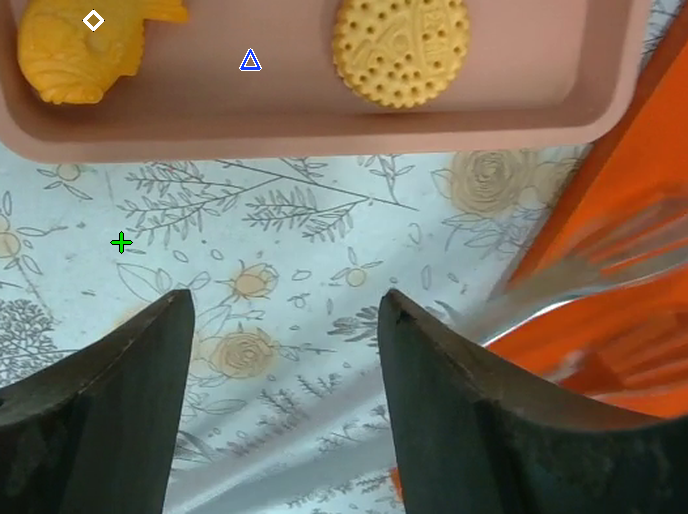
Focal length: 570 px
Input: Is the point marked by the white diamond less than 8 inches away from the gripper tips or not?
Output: Yes
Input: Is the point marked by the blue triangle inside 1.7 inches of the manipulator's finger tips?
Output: No
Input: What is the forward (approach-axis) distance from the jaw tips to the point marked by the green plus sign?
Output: Approximately 2.6 inches
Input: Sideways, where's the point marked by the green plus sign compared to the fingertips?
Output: 2.7 inches to the left
